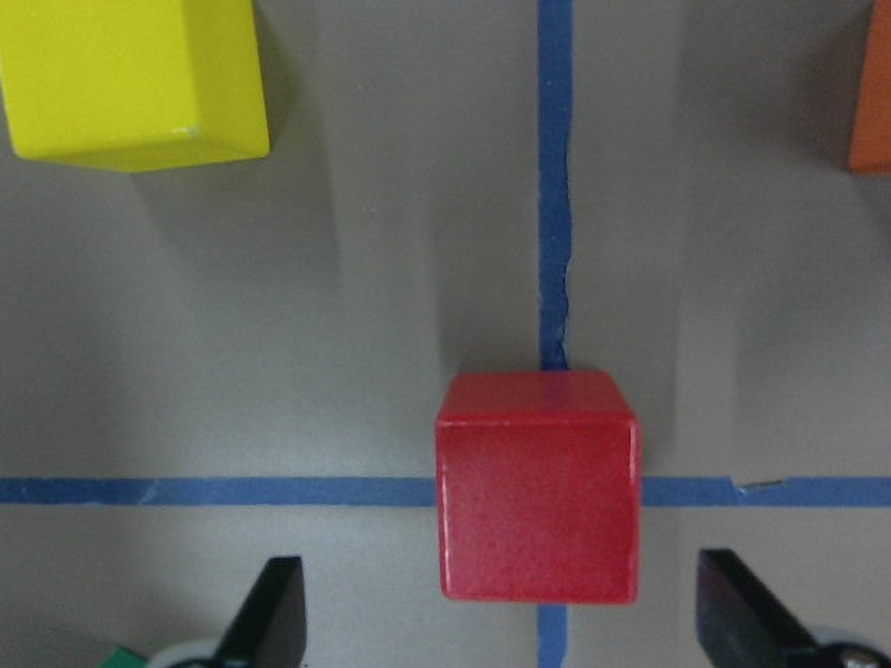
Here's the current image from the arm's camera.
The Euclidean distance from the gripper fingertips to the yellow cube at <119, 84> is 14.9 cm.
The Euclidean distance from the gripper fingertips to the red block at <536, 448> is 3.3 cm.
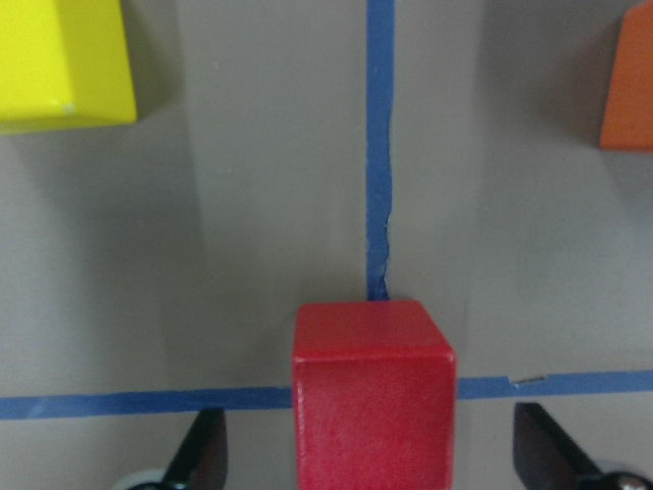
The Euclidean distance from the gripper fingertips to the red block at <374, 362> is 2.6 cm.
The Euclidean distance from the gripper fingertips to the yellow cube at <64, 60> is 14.1 cm.
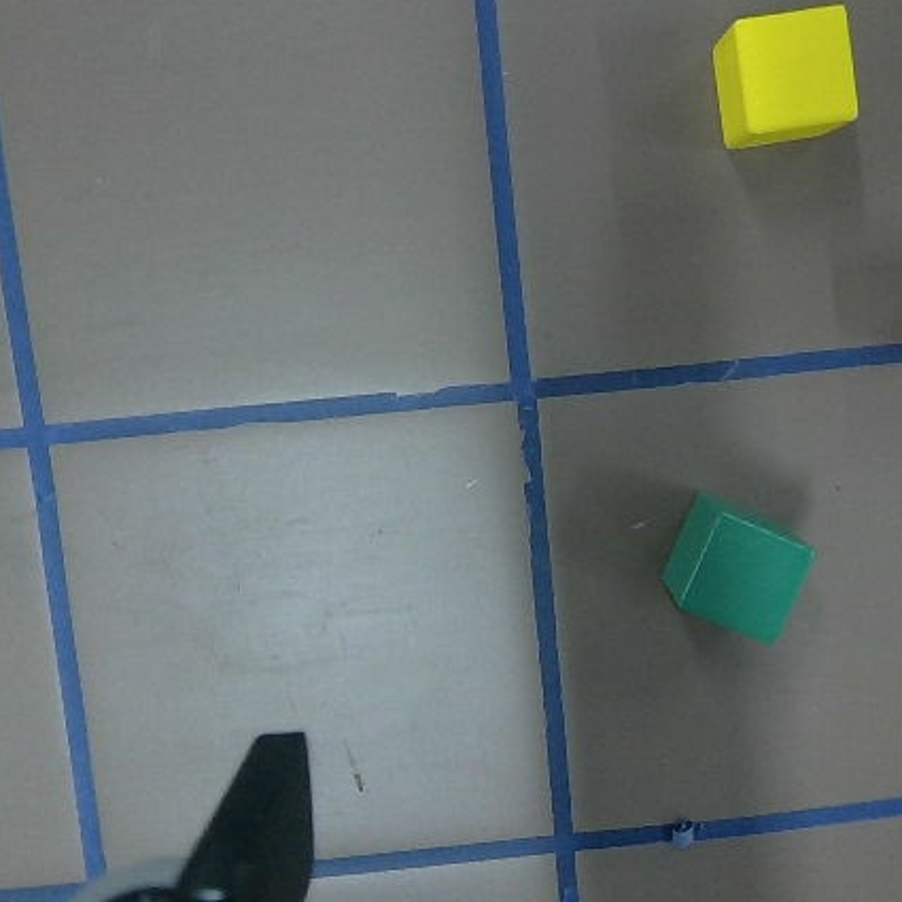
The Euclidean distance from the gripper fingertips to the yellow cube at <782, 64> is 35.1 cm.
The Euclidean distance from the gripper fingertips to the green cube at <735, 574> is 30.2 cm.
